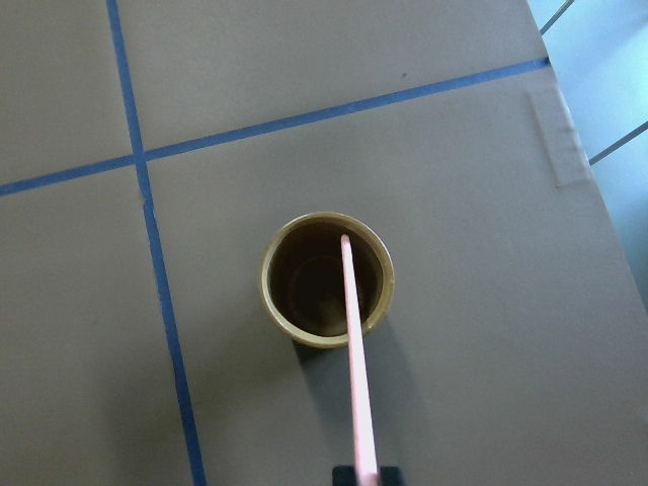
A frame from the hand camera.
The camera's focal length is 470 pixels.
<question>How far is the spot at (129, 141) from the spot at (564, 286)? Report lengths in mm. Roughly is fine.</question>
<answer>415</answer>
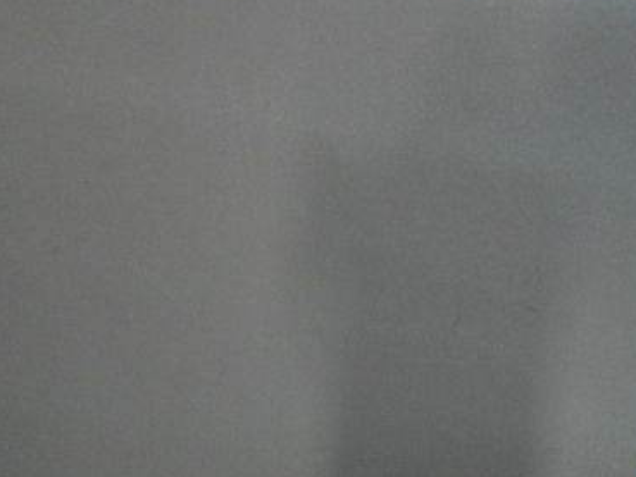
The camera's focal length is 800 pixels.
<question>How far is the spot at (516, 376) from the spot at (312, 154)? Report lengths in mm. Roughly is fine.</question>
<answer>129</answer>
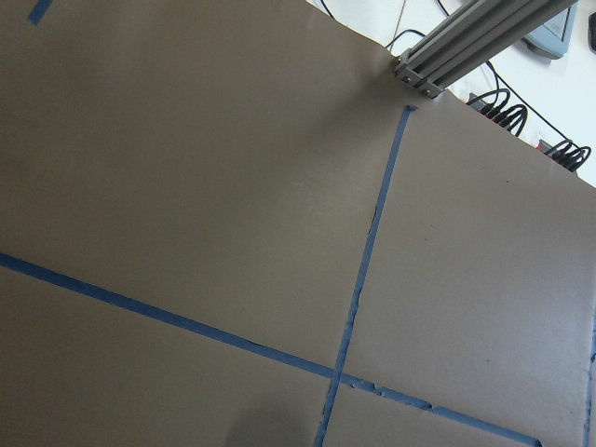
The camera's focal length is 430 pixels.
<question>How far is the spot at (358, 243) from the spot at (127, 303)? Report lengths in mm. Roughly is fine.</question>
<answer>249</answer>
